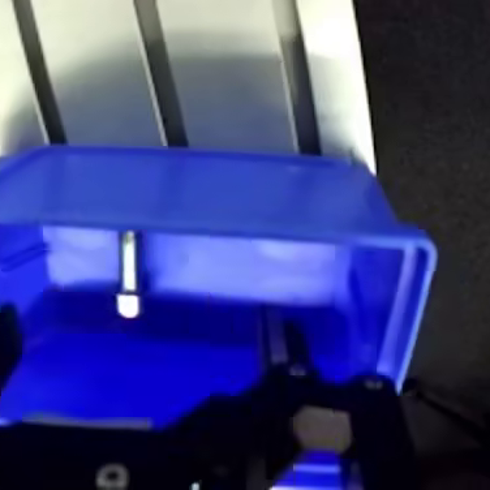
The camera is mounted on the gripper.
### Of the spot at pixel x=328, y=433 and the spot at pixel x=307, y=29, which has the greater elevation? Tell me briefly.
It's the spot at pixel x=328, y=433.

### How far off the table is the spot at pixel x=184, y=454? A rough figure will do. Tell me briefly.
It's 0.13 meters up.

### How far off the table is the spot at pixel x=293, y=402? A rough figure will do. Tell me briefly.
Its height is 0.10 meters.

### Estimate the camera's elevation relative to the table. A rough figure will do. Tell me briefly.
It's 0.19 meters up.

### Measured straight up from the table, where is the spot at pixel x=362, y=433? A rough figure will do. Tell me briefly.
It's 0.11 meters up.

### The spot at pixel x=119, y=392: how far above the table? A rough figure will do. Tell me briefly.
Its height is 0.04 meters.

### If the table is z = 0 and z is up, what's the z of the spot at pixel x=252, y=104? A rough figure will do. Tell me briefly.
It's 0.00 meters up.

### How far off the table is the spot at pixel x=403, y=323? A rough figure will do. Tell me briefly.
It's 0.07 meters up.

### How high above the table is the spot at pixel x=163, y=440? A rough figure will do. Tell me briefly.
Its height is 0.12 meters.

